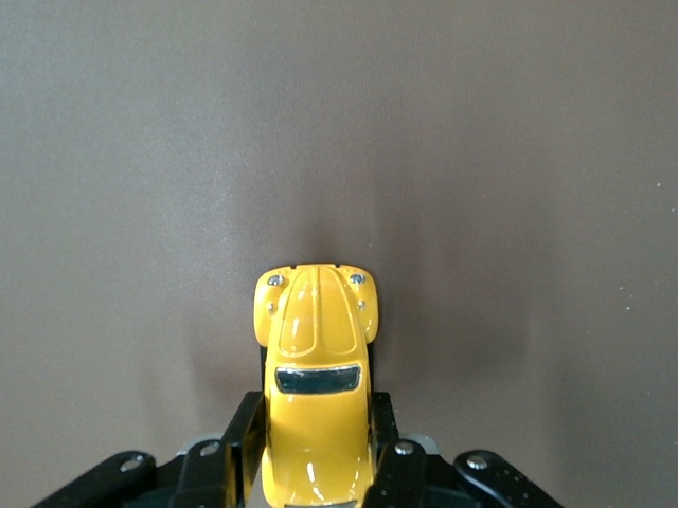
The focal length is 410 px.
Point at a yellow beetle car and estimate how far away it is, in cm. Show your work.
Pixel: (316, 312)
Edges: (264, 386), (370, 386)
Apparent size = 370 - 264 = 106 px
Physical size: about 3.7 cm
Distance from the camera = focal length * physical size / apparent size = 410 * 3.7 / 106 = 14.3 cm
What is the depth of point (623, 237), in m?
0.178
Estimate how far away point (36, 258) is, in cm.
16.3
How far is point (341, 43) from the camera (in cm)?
16.3
